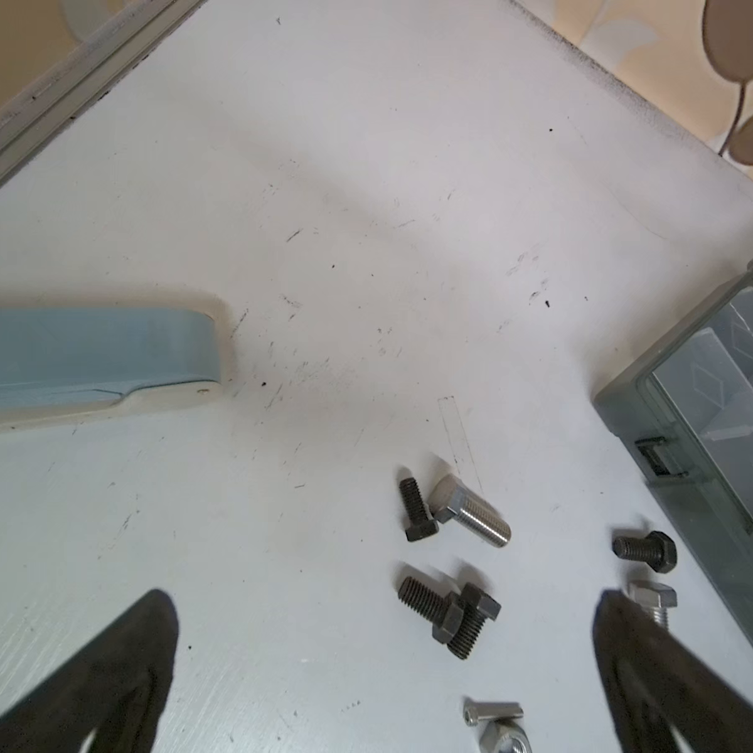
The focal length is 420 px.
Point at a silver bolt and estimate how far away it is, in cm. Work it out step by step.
Pixel: (457, 503)
Edges: (434, 489), (505, 545)
Apparent size = √((505 - 434)² + (545 - 489)²) = 90 px
True size ≈ 5.3 cm
Distance = focal length × true size / apparent size = 420 × 5.3 / 90 = 24.7 cm
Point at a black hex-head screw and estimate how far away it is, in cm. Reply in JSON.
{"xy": [482, 607], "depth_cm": 23.1}
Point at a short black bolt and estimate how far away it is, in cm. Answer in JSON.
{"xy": [654, 550], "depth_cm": 27.3}
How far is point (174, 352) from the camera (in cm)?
19.7
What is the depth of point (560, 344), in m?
0.316
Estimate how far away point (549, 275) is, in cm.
33.1
